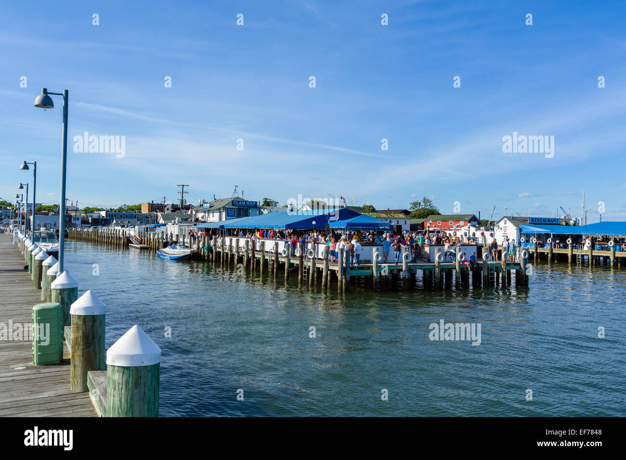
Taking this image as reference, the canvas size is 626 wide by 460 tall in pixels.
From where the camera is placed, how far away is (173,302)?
20.2 meters

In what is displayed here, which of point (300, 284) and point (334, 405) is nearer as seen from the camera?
point (334, 405)

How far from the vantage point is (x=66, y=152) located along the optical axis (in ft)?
36.3

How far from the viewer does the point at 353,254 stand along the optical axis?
23844 mm

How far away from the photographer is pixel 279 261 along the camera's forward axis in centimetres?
3228

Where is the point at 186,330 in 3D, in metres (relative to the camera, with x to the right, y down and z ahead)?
(-4.00, 3.18, 14.77)

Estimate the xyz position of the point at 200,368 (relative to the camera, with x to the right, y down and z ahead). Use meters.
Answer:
(-2.61, 3.23, 10.84)

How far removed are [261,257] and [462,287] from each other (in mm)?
13292

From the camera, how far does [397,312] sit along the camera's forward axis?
18.2 m

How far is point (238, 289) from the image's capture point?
24.5m

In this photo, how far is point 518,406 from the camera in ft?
29.7

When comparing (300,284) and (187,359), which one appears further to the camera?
(300,284)

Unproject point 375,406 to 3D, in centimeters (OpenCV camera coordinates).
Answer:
(120, 339, 894)

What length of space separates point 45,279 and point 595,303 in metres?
22.1

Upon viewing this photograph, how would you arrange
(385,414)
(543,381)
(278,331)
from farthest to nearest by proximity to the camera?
(278,331)
(543,381)
(385,414)

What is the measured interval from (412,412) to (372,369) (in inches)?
92.3

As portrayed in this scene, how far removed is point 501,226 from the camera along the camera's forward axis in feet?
209

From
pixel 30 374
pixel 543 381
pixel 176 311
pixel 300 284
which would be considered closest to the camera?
pixel 30 374

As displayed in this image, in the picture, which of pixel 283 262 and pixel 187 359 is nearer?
pixel 187 359

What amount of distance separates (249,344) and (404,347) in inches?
171

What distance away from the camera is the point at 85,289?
23.3 metres

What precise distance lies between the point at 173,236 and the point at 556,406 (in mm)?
53277

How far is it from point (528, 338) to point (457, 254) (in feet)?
35.7
